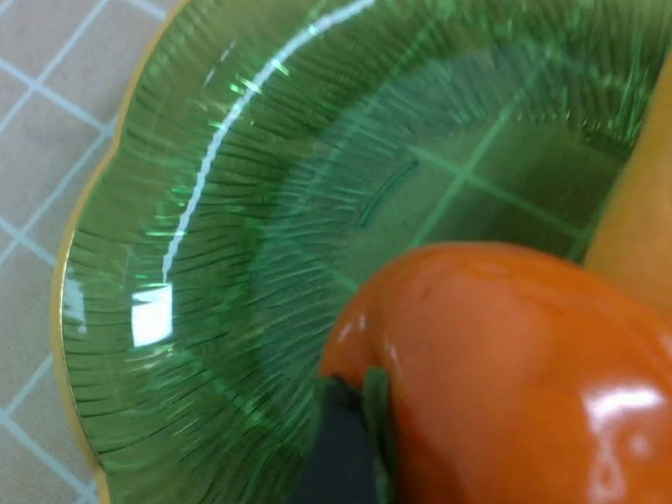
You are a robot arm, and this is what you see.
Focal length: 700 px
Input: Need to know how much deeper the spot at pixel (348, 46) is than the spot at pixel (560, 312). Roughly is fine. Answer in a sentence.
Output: Behind the spot at pixel (560, 312), at a greater camera distance, sits the spot at pixel (348, 46), by 123 mm.
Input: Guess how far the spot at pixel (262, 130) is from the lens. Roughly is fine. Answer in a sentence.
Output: In camera coordinates, the spot at pixel (262, 130) has a depth of 226 mm.
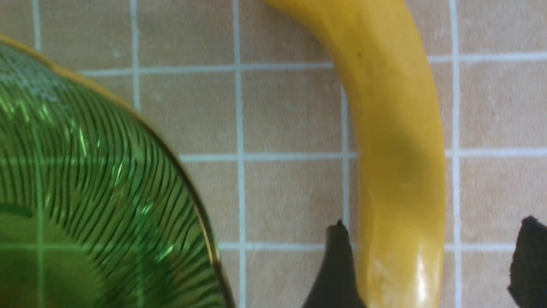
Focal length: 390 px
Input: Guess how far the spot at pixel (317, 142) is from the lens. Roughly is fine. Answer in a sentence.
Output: In camera coordinates, the spot at pixel (317, 142) has a depth of 178 mm.
